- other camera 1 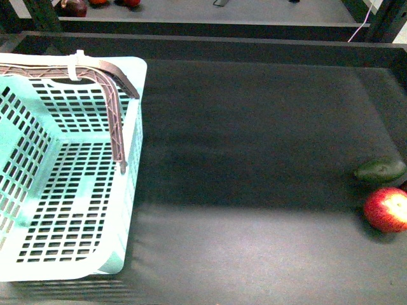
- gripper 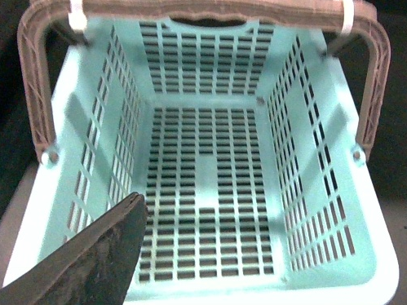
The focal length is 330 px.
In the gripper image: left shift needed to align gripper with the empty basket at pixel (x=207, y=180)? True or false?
true
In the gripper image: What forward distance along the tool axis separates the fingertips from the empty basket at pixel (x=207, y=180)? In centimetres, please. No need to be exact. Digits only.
30
